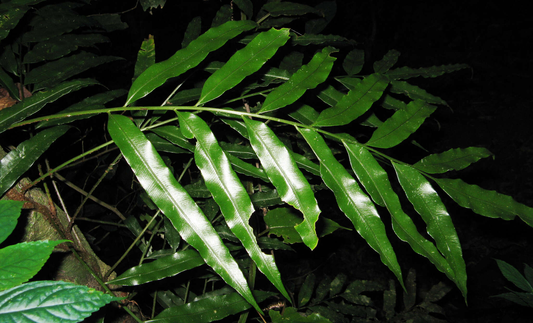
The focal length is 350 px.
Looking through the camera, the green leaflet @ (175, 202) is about 26.1 cm away.
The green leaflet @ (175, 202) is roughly 2.3 cm across.
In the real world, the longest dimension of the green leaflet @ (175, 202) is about 18.5 cm.
